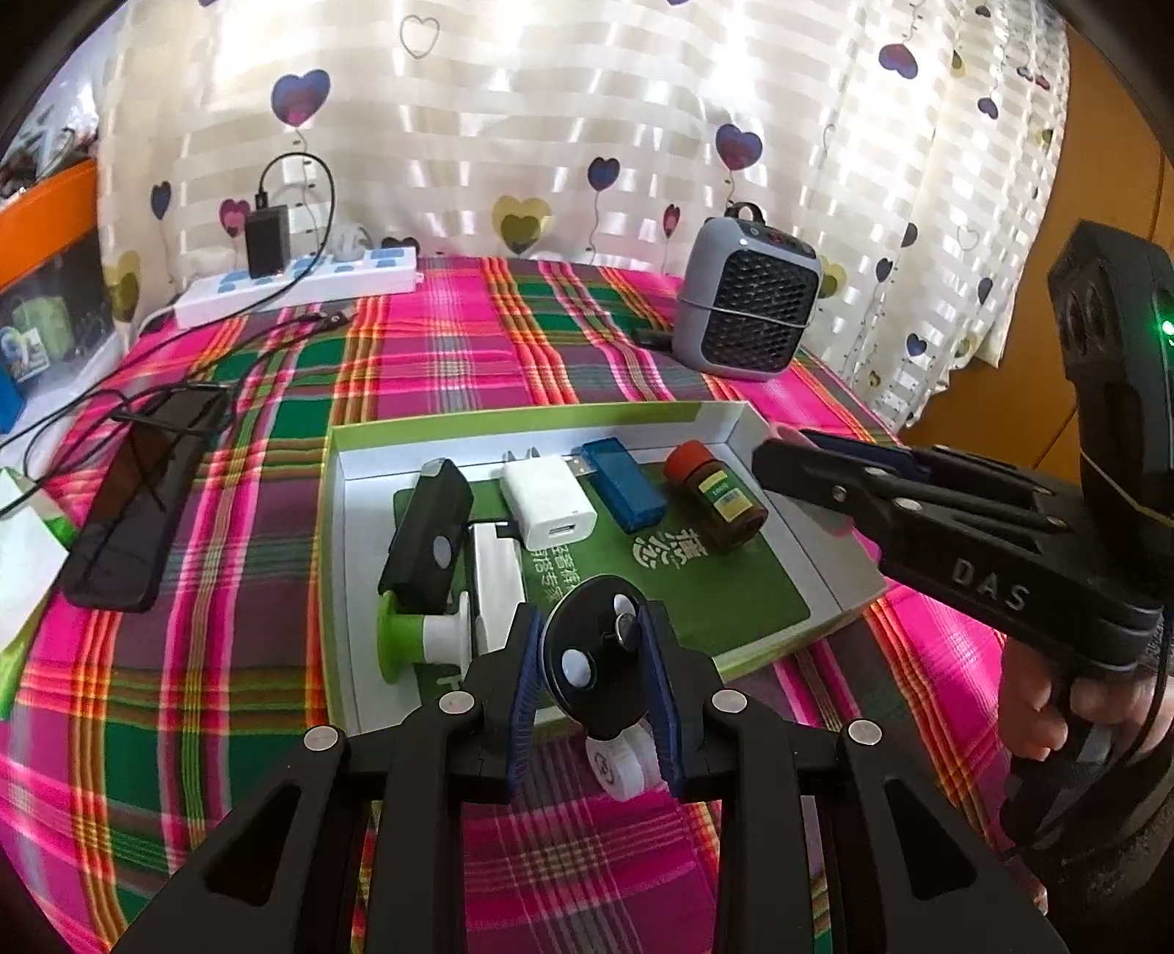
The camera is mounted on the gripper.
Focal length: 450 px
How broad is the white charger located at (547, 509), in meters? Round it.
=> 0.03 m
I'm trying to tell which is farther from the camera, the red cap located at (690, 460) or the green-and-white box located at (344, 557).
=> The red cap
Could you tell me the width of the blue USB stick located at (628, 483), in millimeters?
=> 25 mm
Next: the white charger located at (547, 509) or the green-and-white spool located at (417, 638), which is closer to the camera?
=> The green-and-white spool
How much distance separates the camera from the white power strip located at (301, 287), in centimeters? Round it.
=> 32 cm
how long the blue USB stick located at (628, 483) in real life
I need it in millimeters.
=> 55 mm
